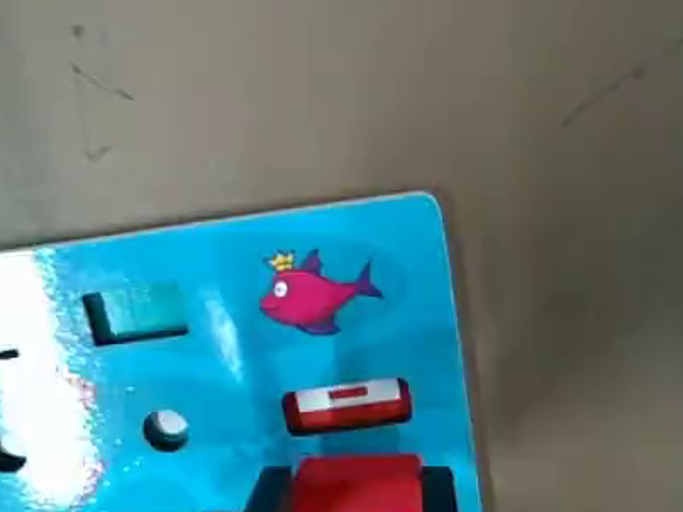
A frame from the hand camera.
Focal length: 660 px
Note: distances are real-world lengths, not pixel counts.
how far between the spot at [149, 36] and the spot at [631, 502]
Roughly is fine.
Around 18 cm.

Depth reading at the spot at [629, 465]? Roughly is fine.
Around 18 cm.

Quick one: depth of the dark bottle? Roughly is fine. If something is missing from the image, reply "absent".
absent

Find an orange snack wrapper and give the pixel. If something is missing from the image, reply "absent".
absent

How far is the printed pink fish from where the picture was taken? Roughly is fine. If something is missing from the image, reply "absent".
Around 17 cm.

